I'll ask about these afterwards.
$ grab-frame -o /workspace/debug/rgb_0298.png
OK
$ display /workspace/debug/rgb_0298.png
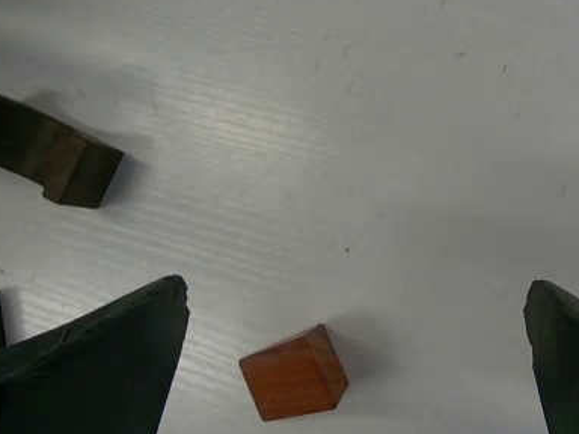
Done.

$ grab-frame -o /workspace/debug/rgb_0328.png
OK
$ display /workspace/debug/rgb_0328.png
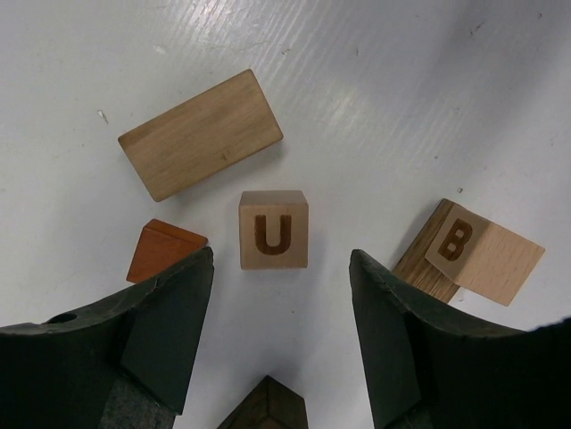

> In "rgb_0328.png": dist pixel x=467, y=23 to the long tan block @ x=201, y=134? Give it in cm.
13.3 cm
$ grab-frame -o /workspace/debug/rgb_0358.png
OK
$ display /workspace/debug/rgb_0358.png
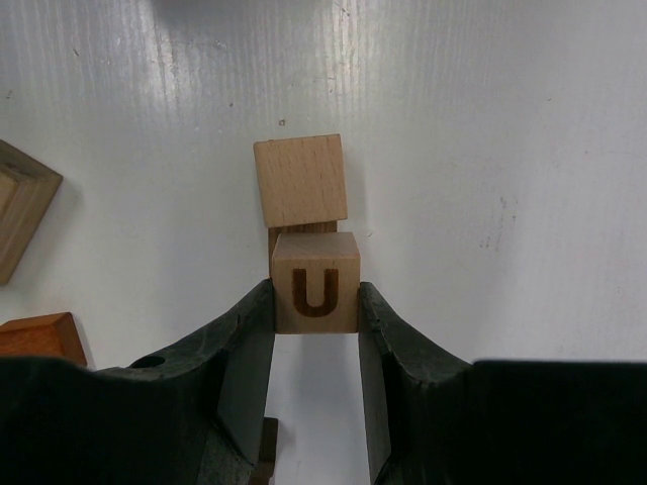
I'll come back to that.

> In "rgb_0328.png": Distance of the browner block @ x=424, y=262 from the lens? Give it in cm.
17.5 cm
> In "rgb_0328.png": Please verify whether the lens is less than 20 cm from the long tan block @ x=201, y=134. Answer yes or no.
yes
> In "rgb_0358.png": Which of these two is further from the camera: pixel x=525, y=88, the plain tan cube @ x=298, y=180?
pixel x=525, y=88
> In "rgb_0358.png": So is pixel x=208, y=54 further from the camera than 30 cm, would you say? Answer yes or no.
no
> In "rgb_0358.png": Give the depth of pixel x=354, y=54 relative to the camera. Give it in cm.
16.8 cm
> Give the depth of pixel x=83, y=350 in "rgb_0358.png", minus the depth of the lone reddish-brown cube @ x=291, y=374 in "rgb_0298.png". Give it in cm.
-4.4 cm
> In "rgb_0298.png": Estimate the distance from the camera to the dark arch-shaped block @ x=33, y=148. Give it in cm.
27.5 cm
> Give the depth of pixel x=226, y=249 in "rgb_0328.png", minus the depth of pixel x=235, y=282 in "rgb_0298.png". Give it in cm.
-8.8 cm
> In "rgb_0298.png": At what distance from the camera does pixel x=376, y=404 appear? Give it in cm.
25.4 cm
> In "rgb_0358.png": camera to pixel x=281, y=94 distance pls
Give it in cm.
17.0 cm
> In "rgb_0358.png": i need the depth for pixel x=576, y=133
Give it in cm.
18.4 cm
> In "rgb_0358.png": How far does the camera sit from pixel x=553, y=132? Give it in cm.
18.4 cm
